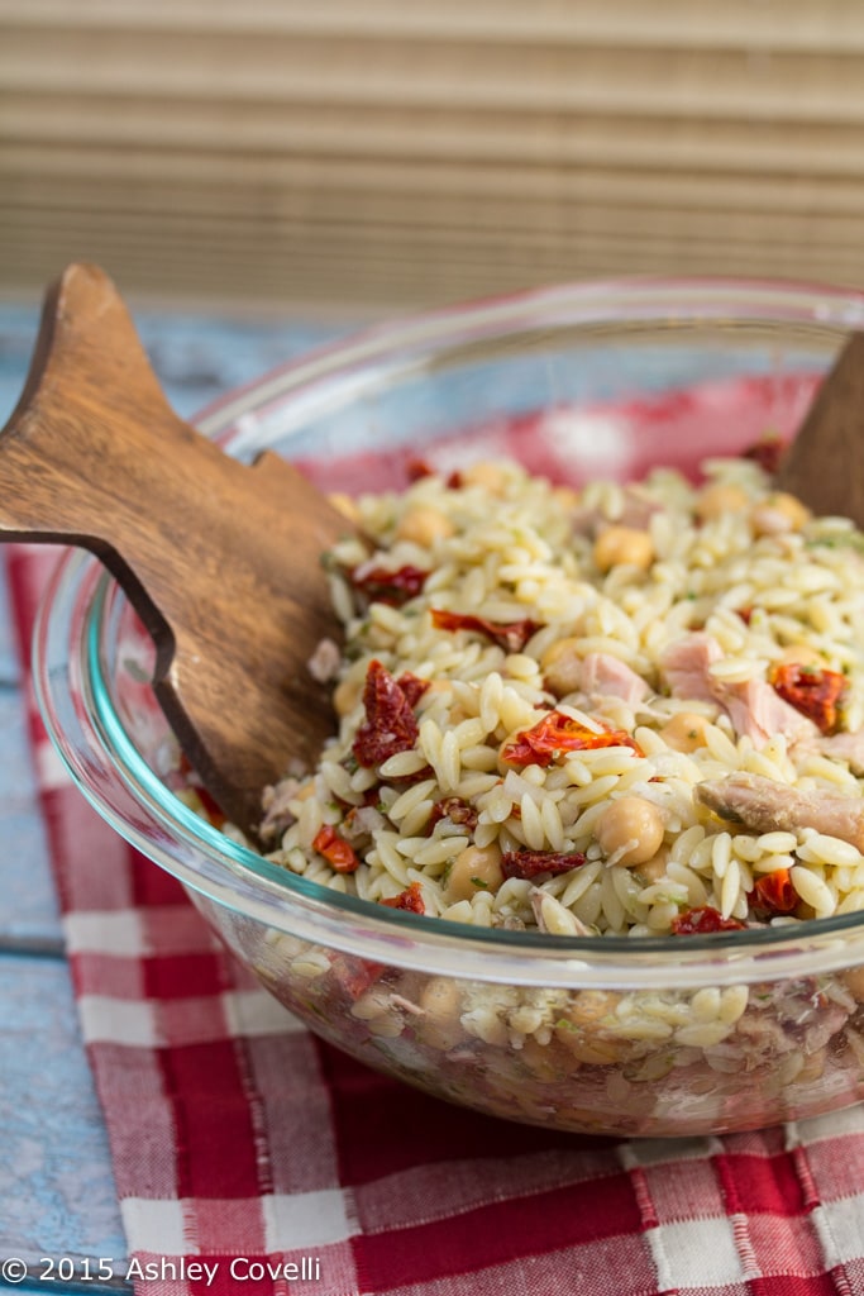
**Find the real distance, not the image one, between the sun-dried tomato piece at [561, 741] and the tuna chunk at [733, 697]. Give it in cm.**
3.7 cm

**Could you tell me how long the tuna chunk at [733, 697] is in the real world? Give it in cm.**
3.0 cm

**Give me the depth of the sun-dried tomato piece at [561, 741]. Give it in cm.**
35.7 cm

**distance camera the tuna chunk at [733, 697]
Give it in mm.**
375 mm

